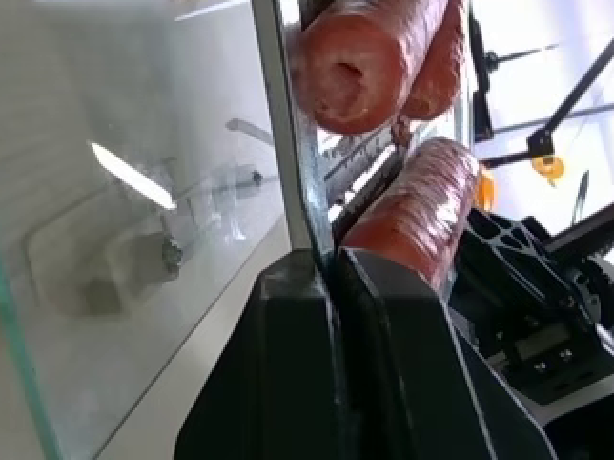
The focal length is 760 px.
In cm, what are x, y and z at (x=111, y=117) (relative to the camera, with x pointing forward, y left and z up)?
(21.0, 5.5, 3.2)

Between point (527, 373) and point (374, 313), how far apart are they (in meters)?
0.20

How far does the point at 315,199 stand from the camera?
10.6 cm

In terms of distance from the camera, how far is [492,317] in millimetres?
254

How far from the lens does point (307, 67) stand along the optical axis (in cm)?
10.8

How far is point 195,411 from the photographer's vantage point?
7.0 cm

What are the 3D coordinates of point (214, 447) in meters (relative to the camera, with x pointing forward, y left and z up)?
(0.066, 0.008, -0.019)

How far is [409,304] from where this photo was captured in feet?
0.25

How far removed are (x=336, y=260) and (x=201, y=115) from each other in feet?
0.57

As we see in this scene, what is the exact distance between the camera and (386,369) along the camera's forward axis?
0.07m

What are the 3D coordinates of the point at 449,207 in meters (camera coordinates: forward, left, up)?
(0.162, -0.030, 0.005)

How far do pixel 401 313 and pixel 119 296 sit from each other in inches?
5.43

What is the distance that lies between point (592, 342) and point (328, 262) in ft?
0.57

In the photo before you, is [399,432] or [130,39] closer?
[399,432]

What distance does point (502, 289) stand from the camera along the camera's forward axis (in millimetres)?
244

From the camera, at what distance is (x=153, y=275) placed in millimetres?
216

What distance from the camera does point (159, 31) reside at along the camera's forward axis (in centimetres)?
24.3

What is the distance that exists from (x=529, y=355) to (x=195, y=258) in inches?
4.54
